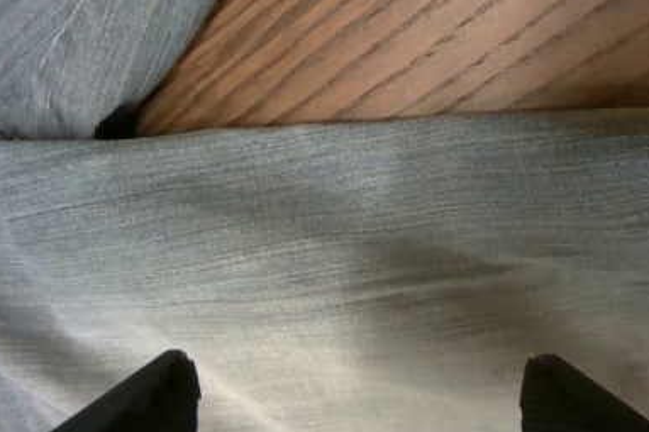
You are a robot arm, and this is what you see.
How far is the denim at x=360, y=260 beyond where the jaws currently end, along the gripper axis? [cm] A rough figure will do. 9 centimetres
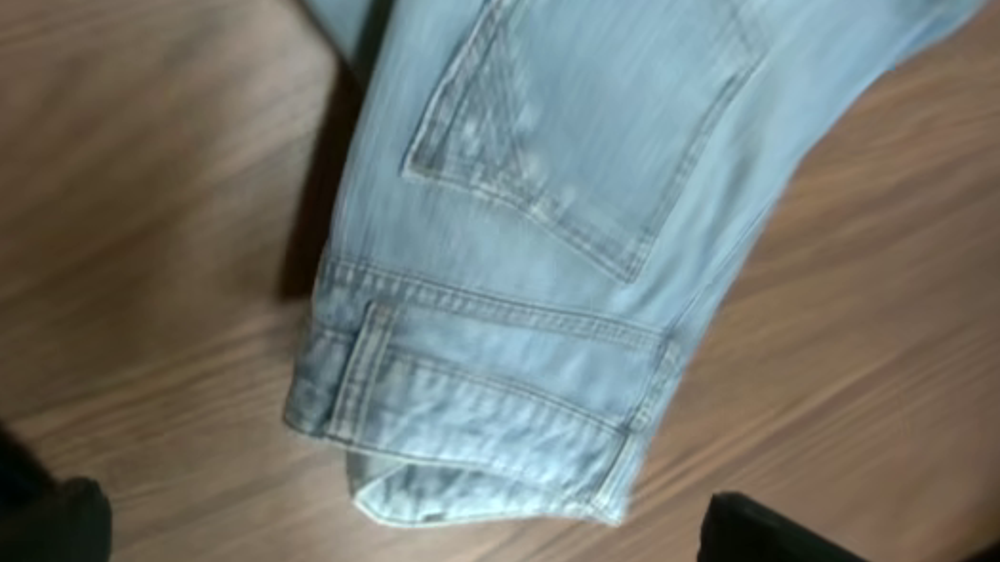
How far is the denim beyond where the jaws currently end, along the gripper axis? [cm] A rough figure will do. 19 centimetres
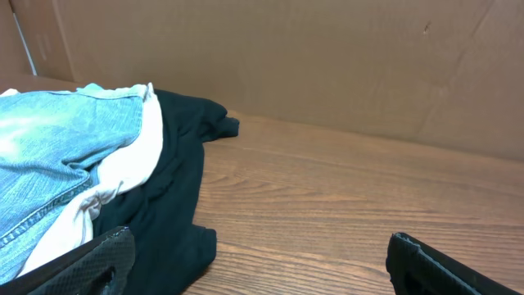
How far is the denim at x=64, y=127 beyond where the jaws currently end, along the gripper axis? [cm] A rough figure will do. 25 centimetres
